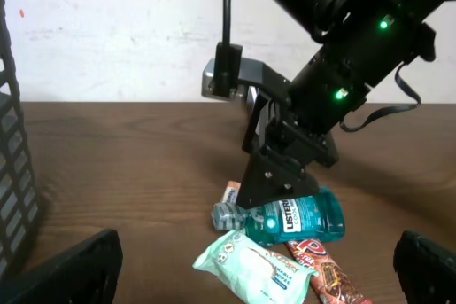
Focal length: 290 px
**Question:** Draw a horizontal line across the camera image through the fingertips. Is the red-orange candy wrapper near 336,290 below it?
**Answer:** Yes.

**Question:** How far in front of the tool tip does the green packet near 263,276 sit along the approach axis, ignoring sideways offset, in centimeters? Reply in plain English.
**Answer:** To be level with the green packet near 263,276, the gripper must still advance 14.4 centimeters.

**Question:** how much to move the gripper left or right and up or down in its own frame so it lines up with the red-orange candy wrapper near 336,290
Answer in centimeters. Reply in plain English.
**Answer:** The in-plane displacement from the gripper axis to the red-orange candy wrapper near 336,290 amounts to 9.1 centimeters right and 22.0 centimeters down.

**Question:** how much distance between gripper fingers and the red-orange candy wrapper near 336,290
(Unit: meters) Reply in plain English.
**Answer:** The Euclidean distance from the gripper fingertips to the red-orange candy wrapper near 336,290 is 0.281 meters.

